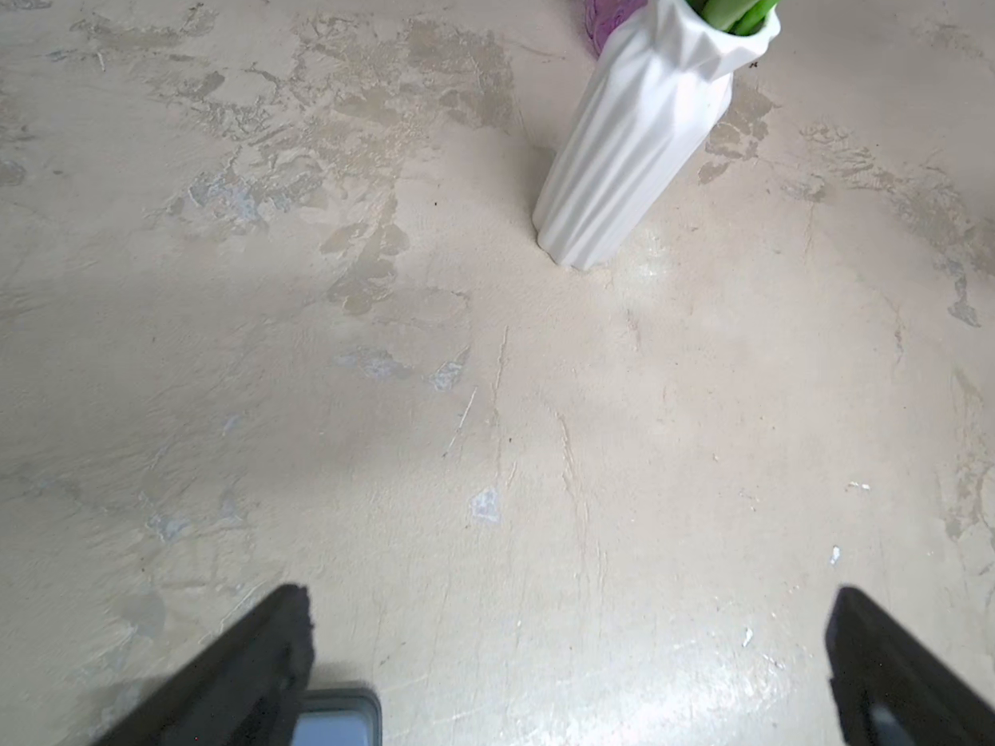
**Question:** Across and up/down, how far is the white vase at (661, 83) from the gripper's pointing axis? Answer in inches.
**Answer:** right: 1.3 in, then up: 2.6 in

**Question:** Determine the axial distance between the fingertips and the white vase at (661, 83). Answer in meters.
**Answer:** 0.166 m

